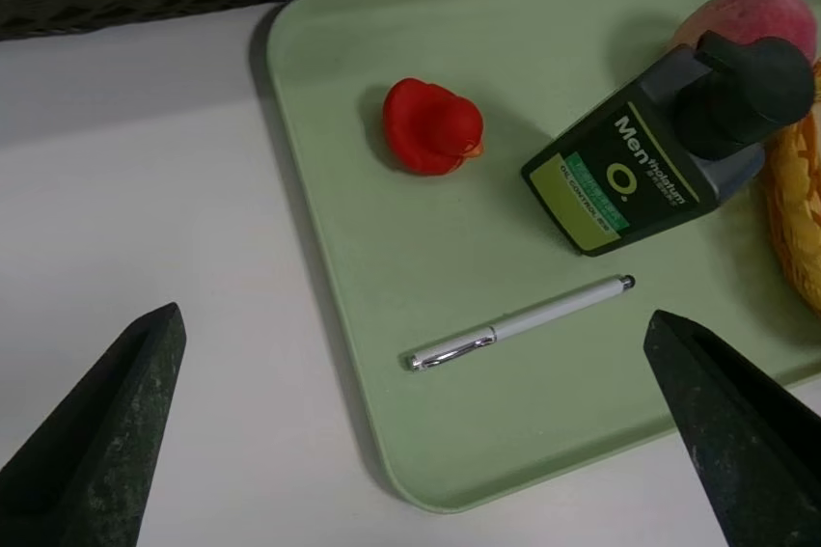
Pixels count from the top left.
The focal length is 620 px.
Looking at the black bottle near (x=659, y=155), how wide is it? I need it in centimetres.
6.0 cm
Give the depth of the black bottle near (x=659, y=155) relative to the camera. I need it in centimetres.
25.6 cm
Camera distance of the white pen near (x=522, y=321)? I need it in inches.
12.9 in
